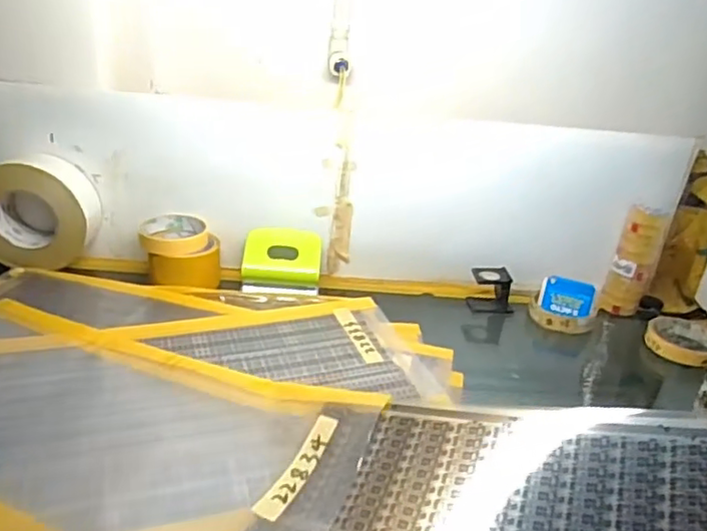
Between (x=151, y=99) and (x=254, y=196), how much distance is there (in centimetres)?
17.6

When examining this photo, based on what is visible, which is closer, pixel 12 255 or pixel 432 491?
pixel 432 491

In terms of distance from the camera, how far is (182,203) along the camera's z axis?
82.6cm

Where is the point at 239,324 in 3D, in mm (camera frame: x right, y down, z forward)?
(-132, 68, 713)

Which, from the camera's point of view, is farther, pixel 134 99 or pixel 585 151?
pixel 585 151

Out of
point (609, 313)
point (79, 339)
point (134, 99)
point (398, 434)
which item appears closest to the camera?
point (398, 434)

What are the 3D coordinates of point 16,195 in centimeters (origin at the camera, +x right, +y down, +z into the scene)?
(-43.9, -9.1, 80.1)

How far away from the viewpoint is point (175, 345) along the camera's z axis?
657 mm

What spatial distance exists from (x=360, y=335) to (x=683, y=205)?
21.19 inches

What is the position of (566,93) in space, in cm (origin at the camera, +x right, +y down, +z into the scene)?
(36.1, -29.1, 104.3)

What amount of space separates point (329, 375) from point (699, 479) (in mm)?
357

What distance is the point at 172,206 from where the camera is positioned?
0.83 meters

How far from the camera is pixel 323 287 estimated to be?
871 mm

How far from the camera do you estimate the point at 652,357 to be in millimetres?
791

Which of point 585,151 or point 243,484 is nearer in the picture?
point 243,484

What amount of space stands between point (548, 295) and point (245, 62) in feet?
1.85

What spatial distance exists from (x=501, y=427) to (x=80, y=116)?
631mm

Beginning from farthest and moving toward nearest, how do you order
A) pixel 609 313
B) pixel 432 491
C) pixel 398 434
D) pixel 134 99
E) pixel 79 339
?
pixel 609 313 → pixel 134 99 → pixel 79 339 → pixel 398 434 → pixel 432 491

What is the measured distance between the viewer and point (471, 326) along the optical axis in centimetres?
86.3

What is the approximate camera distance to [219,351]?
658 millimetres

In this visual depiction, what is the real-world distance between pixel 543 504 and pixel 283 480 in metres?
0.19

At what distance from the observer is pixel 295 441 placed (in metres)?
0.51

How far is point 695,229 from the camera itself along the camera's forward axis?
0.88 m
